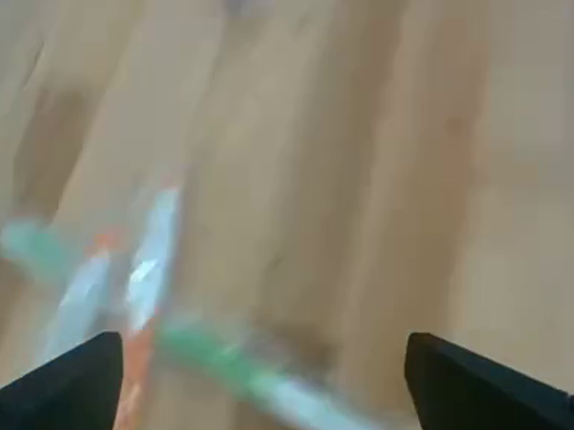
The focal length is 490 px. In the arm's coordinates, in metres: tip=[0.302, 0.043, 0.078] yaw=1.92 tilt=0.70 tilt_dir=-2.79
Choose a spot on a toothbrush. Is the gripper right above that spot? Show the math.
Toothbrush: at (301, 405)
Spot straight below the gripper: (256, 392)
Offset right in the image ≈ 0.018 m
Offset up in the image ≈ -0.004 m
Image right, in the arm's axes = (cos(yaw), sin(yaw)) = (cos(1.92), sin(1.92)) = (-0.342, 0.940)
Image up, in the arm's axes = (-sin(yaw), cos(yaw)) = (-0.940, -0.342)
Move = offset right · image right + offset up · image up = 0.018 · (-0.342, 0.940) + (-0.004) · (-0.940, -0.342) = (-0.002, 0.018) m
New position = tip + move = (0.302, 0.043) + (-0.002, 0.018) = (0.300, 0.061) m
Length of the move = √((-0.002)² + 0.018²) = 0.018 m
Lined up (within 0.02 m)? 0.018 < 0.02, so yes
